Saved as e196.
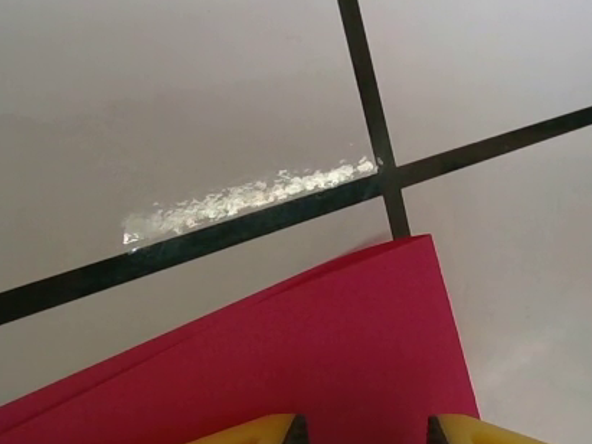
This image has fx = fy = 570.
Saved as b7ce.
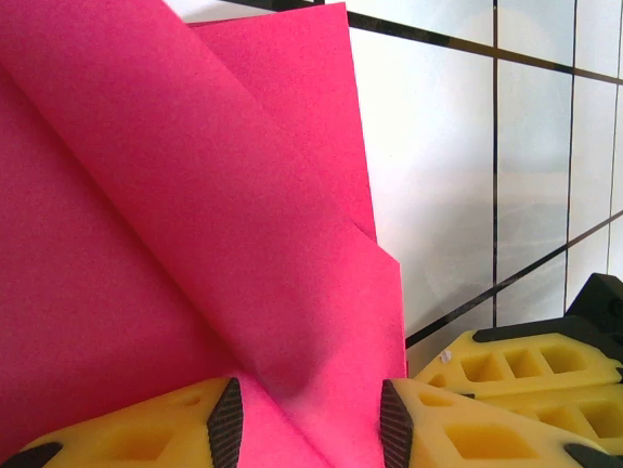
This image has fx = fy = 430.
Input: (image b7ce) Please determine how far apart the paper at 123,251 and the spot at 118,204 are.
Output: The vector from the paper at 123,251 to the spot at 118,204 has a length of 0.9 centimeters.
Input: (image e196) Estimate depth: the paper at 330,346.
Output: The paper at 330,346 lies at roughly 9.5 centimeters from the camera.
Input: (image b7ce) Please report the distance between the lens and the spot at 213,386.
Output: The z-distance from the camera to the spot at 213,386 is 8.2 centimeters.
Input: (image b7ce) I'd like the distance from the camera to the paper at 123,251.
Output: The distance between the lens and the paper at 123,251 is 7.7 centimeters.
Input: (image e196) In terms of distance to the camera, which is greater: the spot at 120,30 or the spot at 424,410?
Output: Ranking the spot at 120,30 and the spot at 424,410 by depth, the farther comes out as the spot at 424,410.
